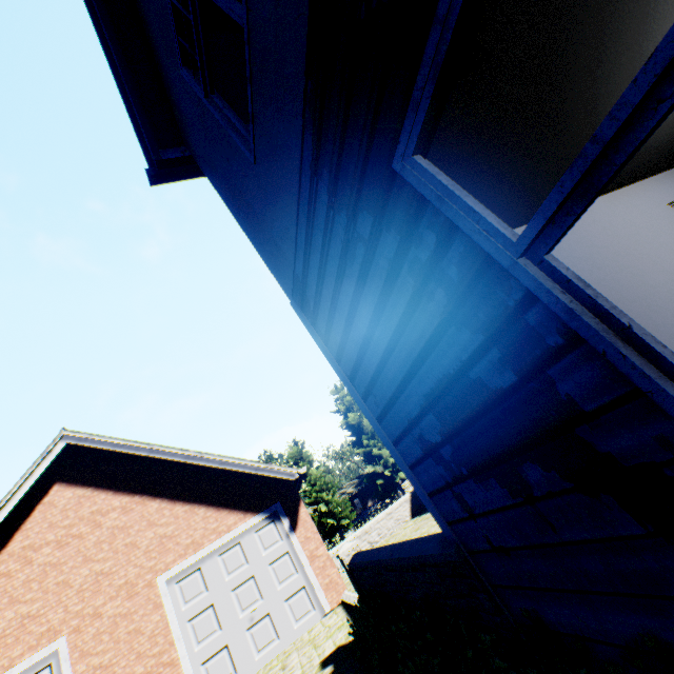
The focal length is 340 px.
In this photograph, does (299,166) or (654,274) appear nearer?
(299,166)

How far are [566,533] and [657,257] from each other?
548 cm

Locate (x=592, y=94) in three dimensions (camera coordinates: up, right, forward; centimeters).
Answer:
(242, 255, 336)

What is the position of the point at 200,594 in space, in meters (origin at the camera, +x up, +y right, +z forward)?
(-6.63, -3.51, 8.67)

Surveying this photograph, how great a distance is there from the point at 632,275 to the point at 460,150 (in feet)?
11.9

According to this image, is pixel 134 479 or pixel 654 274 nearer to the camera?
pixel 654 274

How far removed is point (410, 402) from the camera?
2420 mm

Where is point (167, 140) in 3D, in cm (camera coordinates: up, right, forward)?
(298, -257, 512)

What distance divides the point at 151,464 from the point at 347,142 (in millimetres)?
11129

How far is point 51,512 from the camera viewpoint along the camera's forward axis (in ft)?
30.0

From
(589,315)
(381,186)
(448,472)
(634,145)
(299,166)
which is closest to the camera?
(634,145)

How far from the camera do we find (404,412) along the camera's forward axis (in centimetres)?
254

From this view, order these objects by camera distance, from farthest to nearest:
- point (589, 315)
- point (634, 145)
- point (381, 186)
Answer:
point (381, 186) > point (589, 315) > point (634, 145)

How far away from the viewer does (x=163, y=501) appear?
9.66 m

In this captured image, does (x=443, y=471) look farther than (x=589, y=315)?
Yes

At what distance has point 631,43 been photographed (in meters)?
3.08

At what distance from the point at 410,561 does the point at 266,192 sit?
3.92 m

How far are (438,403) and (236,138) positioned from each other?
3.11 m

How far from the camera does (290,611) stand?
8742 millimetres

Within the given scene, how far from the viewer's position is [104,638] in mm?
7926

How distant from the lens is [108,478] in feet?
32.1

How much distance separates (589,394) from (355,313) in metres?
1.61

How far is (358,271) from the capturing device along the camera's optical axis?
2350mm
